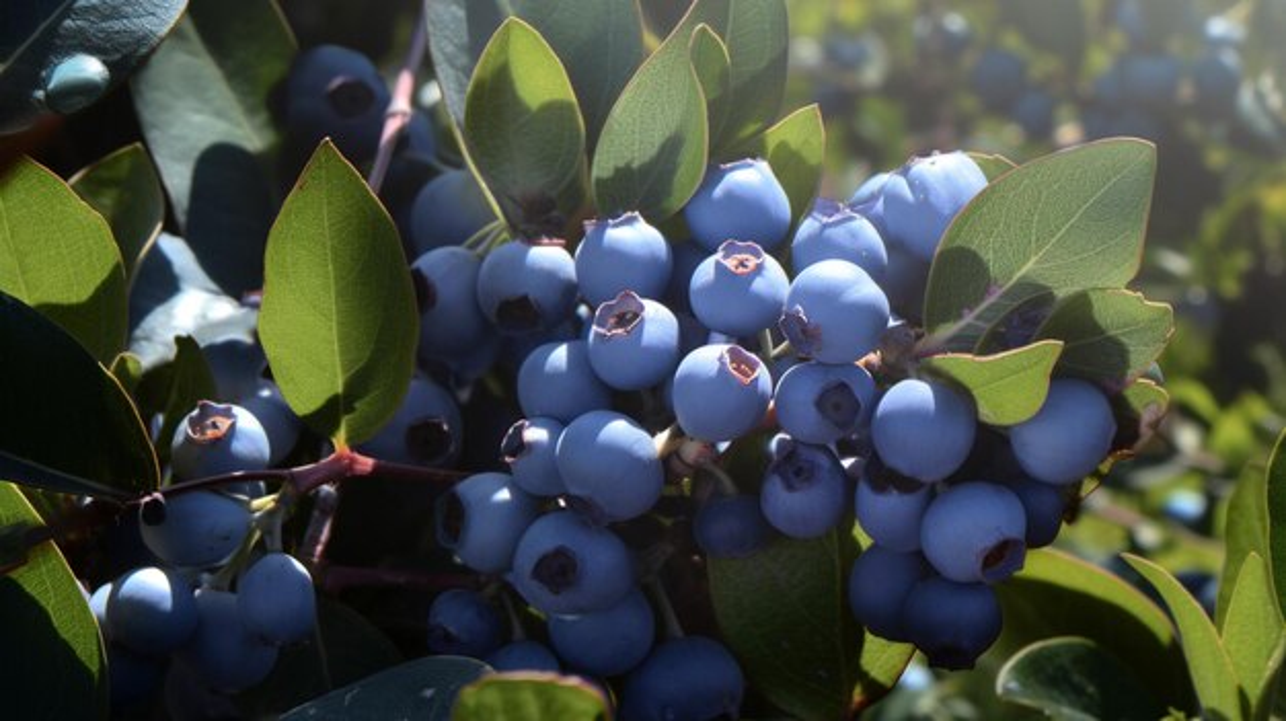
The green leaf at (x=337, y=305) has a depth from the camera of 11 inches.
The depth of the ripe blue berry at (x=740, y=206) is 11 inches.
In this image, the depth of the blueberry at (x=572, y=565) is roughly 11 inches.
